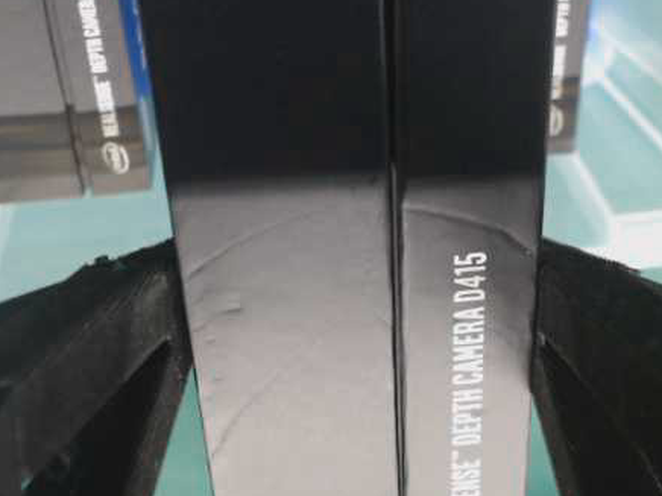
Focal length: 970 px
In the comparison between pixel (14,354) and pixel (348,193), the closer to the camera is pixel (14,354).
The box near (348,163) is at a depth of 13 cm.
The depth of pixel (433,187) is 13 cm.
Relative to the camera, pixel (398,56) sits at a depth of 12 cm.
